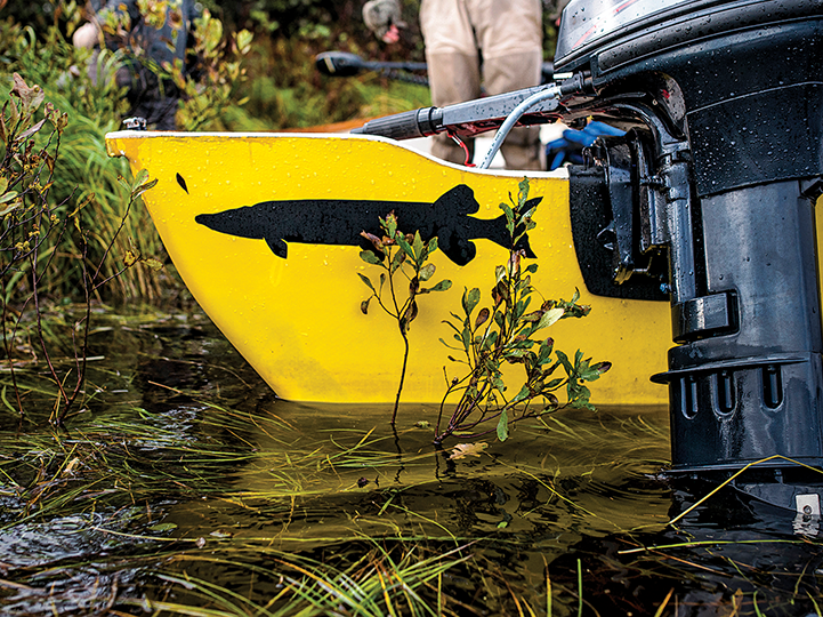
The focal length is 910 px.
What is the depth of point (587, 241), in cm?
157.7
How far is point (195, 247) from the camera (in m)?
1.547
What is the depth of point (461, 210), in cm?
158.0
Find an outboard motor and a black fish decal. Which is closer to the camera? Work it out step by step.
Outboard motor: pixel (719, 163), depth ≈ 130.1 cm
Black fish decal: pixel (368, 219), depth ≈ 155.6 cm
Depths: 130.1 < 155.6
Closer to the camera: outboard motor
